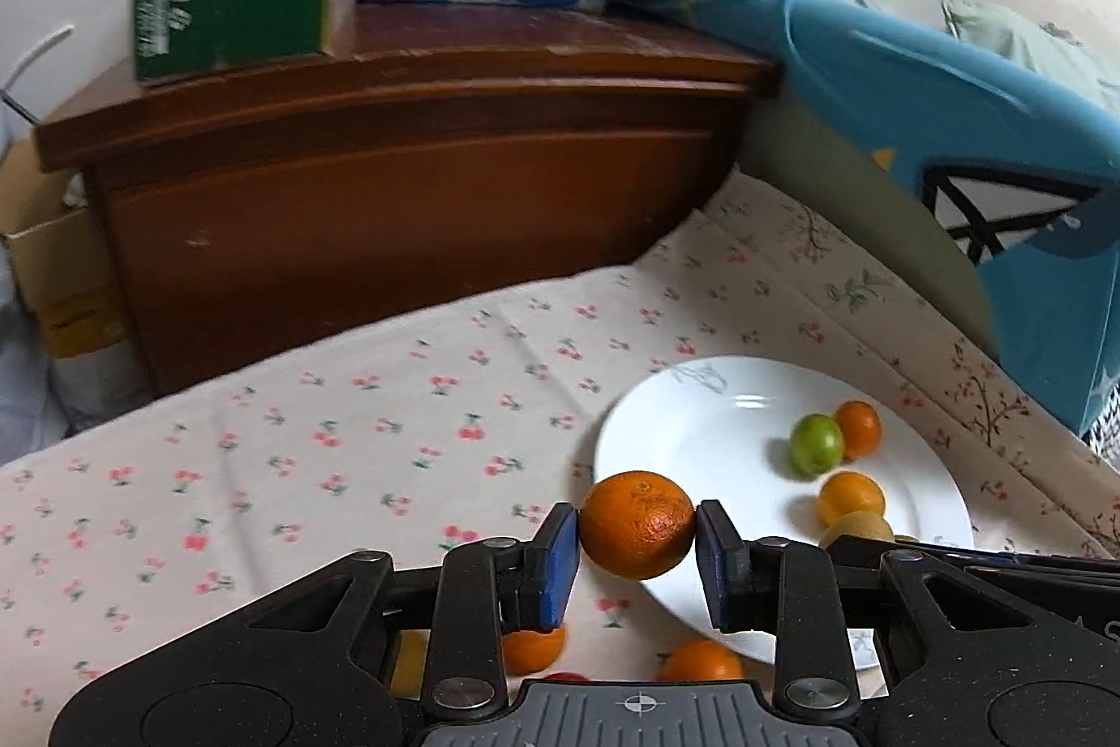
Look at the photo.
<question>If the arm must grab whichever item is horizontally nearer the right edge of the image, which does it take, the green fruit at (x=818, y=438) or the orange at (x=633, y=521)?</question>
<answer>the green fruit</answer>
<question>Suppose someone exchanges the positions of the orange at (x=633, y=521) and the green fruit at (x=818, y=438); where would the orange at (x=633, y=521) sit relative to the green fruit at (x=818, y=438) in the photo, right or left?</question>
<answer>right</answer>
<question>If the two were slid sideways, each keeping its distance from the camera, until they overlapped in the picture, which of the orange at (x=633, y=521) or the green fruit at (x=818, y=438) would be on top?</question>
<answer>the orange</answer>
